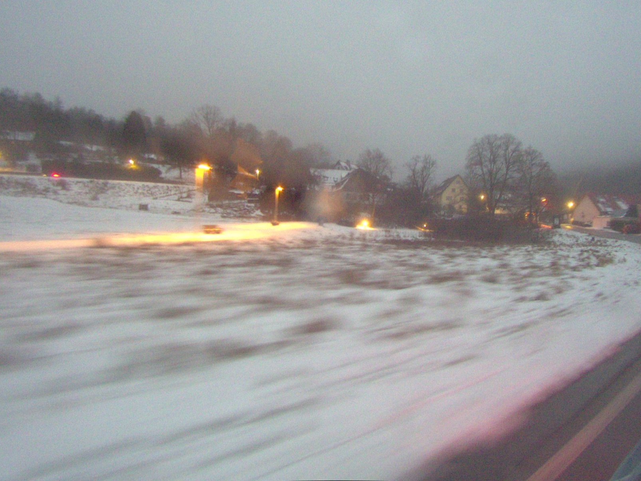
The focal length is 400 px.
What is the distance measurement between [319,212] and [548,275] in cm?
5981

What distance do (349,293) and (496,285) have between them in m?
4.31

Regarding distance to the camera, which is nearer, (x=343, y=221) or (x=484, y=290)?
(x=484, y=290)

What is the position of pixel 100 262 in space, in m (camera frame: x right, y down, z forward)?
(-6.35, 0.60, 11.85)

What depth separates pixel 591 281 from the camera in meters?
11.5

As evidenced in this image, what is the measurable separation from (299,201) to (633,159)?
201ft

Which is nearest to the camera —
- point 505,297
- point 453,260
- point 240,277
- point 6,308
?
point 6,308

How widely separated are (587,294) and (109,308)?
10610 mm

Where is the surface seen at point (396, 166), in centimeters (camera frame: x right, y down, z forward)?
(1437, -1329, 7367)

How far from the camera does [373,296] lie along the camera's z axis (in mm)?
7437

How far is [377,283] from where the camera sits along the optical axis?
898 centimetres

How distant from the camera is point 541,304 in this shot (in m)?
8.06

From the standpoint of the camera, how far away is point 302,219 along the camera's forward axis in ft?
231

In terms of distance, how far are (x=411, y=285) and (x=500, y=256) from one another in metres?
10.9

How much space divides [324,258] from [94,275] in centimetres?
789

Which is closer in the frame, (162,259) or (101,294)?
(101,294)

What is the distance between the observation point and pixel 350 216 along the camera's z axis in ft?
229

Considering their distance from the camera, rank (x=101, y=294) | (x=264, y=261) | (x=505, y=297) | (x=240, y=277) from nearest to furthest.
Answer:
1. (x=101, y=294)
2. (x=505, y=297)
3. (x=240, y=277)
4. (x=264, y=261)

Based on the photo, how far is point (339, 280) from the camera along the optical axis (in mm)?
9488

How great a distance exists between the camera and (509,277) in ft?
36.1

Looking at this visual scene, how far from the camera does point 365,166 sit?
2849 inches

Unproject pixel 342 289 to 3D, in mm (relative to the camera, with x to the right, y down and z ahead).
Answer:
(482, 1005, 8458)

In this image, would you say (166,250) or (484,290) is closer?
(484,290)
